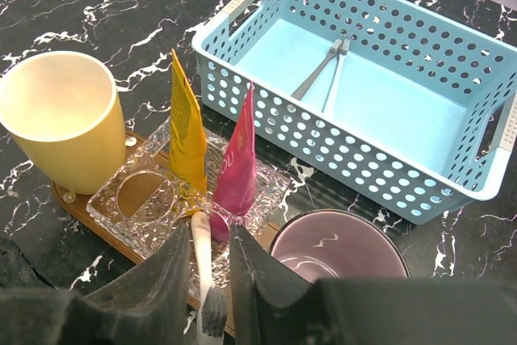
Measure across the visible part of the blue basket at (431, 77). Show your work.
True size ≈ 29.9 cm
Opposite edges: (205, 24), (510, 155)
Size in the image = sqrt((510 - 205)^2 + (155 - 24)^2) = 332 px
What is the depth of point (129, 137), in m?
0.35
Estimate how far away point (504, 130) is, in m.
0.31
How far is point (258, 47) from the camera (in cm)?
45.3
